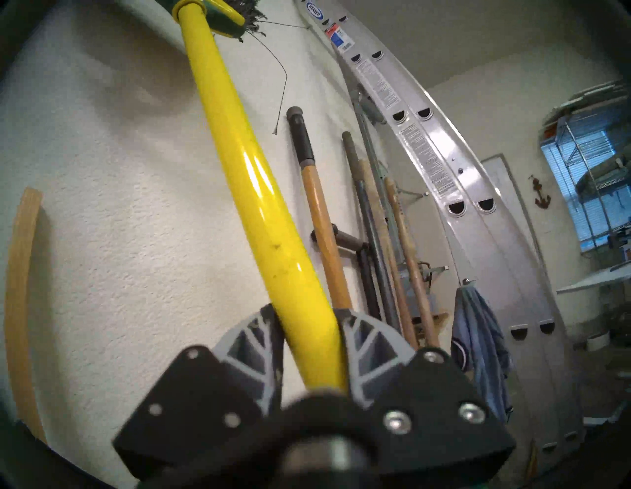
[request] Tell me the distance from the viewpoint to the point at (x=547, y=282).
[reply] The distance from the camera to the point at (x=547, y=282) is 42.2 centimeters.
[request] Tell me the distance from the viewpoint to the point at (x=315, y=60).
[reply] The distance from the camera to the point at (x=315, y=60) is 90.6 centimeters.
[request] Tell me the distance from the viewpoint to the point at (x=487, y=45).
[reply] The distance from the camera to the point at (x=487, y=45) is 219.6 centimeters.
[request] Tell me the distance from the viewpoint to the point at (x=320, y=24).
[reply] The distance from the camera to the point at (x=320, y=24) is 86.0 centimeters.
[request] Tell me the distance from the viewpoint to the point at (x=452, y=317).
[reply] The distance from the camera to the point at (x=452, y=317) is 241.3 centimeters.
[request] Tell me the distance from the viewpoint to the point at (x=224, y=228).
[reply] The distance from the camera to the point at (x=224, y=228) is 32.2 centimeters.
